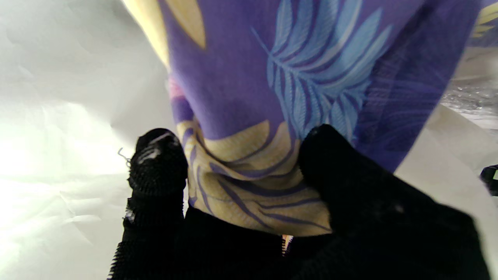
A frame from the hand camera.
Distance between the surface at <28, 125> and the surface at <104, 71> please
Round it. 19cm.
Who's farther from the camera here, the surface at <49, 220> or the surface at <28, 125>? The surface at <49, 220>.
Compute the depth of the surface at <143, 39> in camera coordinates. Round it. 56cm.
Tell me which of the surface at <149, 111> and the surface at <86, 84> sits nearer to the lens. The surface at <86, 84>.
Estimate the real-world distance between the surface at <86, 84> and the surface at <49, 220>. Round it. 36cm.
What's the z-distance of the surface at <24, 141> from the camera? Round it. 43cm.
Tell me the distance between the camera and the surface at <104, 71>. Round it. 50cm.
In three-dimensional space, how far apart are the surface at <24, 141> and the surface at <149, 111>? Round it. 28cm.
